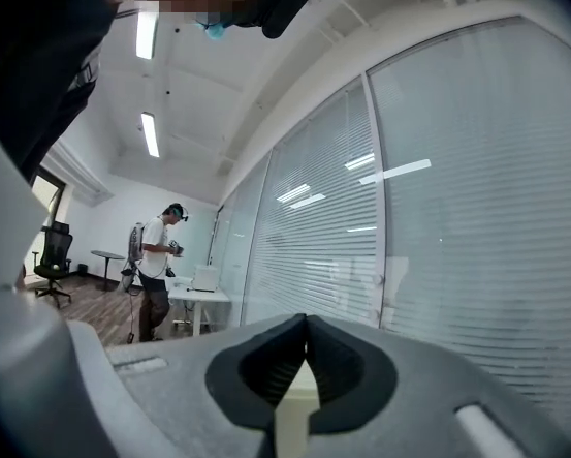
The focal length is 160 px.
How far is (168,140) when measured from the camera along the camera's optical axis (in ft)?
9.548

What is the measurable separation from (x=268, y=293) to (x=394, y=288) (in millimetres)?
742

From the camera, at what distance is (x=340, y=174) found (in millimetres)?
688

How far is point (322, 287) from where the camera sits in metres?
0.600

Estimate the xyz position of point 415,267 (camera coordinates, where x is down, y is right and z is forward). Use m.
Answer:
(0.103, 0.358, 0.339)

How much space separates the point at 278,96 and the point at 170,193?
3336mm

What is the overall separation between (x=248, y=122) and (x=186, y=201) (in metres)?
2.504

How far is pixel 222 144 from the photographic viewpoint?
3068mm

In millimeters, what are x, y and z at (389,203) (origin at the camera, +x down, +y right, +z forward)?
(-91, 347, 454)

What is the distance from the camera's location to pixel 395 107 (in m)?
0.488

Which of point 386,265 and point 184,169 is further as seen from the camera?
point 184,169

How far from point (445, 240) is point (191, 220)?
4.497 meters

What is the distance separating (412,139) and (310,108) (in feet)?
3.446

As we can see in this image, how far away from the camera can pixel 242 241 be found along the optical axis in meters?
1.638

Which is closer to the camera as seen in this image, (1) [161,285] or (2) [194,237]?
(1) [161,285]

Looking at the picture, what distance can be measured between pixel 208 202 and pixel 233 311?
11.405ft

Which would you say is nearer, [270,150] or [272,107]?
[270,150]

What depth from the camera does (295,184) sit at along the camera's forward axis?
100.1cm

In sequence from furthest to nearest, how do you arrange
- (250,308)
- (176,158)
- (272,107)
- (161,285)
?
1. (176,158)
2. (272,107)
3. (161,285)
4. (250,308)

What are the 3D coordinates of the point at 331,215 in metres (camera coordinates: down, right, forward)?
(-0.061, 0.203, 0.665)

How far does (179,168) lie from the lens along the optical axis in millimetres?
3661

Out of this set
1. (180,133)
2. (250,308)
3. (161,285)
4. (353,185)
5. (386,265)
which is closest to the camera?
(386,265)

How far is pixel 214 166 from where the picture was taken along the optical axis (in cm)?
397.1
